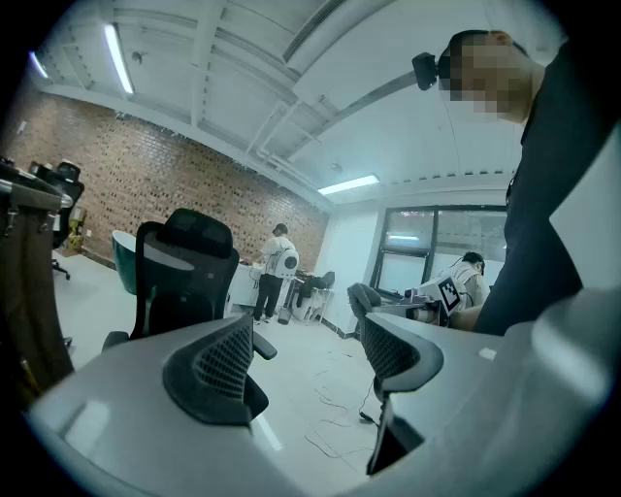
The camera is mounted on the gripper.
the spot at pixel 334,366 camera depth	153.6 cm.
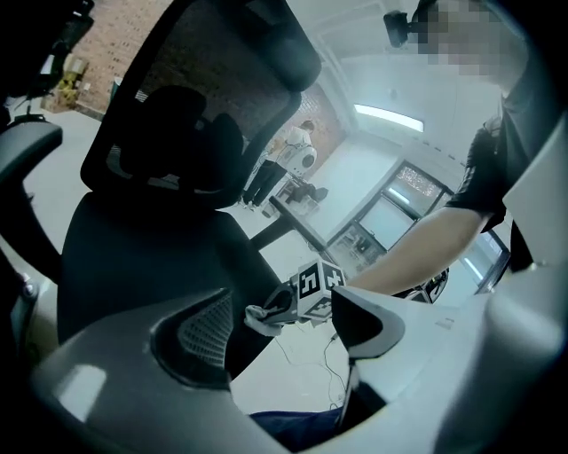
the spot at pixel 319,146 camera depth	271.0 cm.
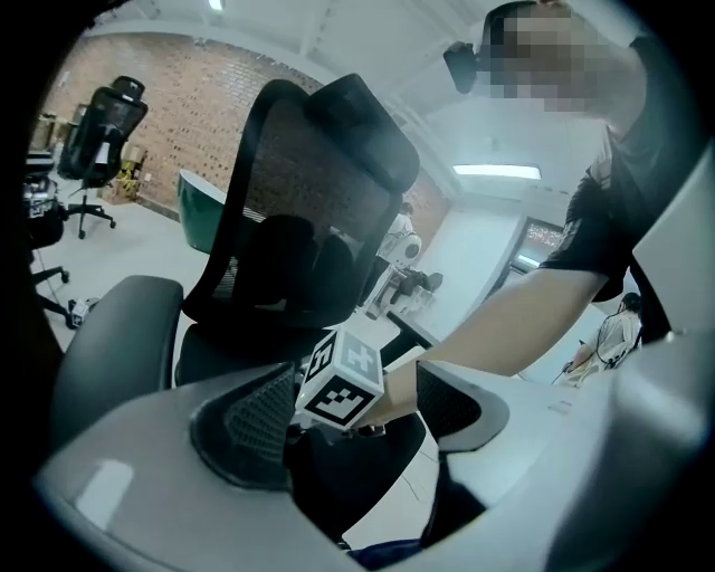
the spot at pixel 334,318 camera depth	58.7 cm.
